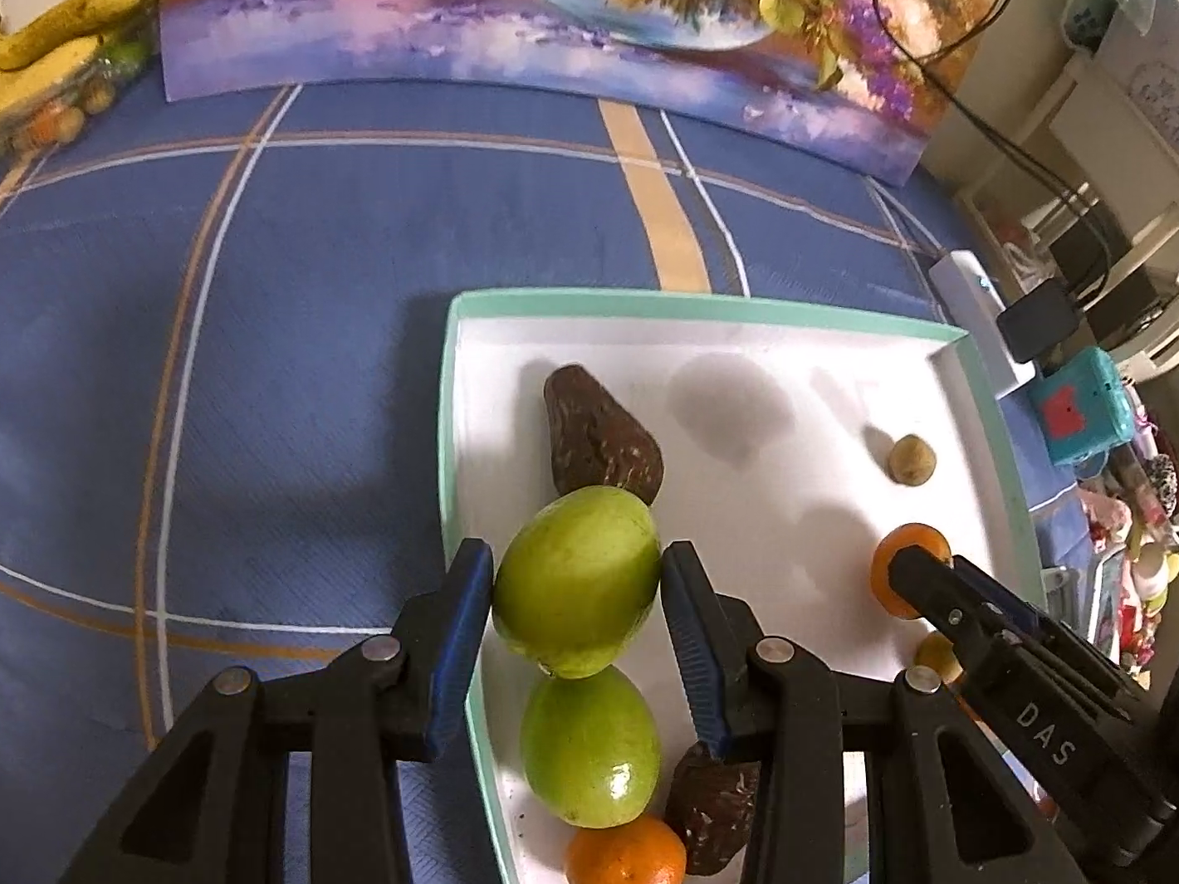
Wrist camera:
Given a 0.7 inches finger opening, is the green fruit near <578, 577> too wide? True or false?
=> true
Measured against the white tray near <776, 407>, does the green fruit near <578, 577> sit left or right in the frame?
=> left
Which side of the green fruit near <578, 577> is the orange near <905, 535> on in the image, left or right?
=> right
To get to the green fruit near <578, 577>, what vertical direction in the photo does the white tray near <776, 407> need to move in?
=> down
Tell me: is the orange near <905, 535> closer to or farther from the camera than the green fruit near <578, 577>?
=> farther
